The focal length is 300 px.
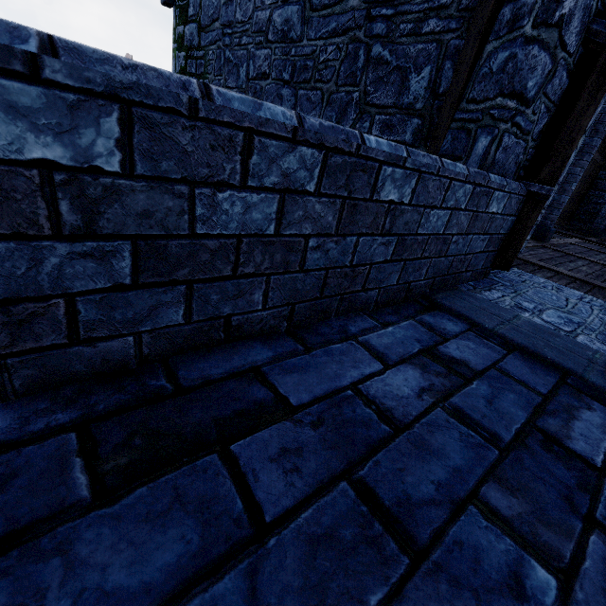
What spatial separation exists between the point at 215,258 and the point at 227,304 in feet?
0.76

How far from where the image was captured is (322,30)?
12.1ft

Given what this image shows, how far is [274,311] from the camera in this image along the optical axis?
5.08 feet

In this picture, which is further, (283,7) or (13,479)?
(283,7)

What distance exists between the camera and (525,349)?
6.68 feet

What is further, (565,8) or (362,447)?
(565,8)

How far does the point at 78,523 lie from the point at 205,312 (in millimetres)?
759

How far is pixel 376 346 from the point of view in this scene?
1.71m

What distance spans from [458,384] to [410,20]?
336cm

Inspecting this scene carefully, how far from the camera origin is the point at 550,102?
8.46ft

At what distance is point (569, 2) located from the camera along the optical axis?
2.05 m

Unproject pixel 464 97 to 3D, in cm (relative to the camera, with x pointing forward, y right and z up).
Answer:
(243, 130, 165)

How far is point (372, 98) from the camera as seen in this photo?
3293mm

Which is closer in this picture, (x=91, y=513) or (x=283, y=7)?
(x=91, y=513)

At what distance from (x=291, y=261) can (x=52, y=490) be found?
1130 mm

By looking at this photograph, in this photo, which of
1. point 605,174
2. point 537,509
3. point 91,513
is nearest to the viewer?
point 91,513

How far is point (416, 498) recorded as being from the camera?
962 mm

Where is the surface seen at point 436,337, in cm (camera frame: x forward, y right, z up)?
(197, 87, -22)

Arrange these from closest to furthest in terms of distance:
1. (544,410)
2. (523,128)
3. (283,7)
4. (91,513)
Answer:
(91,513), (544,410), (523,128), (283,7)

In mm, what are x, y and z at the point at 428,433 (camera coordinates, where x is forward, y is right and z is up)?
(1205, 499, -518)

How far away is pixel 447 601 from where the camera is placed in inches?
29.4

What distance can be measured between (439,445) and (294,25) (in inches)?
202

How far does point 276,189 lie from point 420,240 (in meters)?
1.30
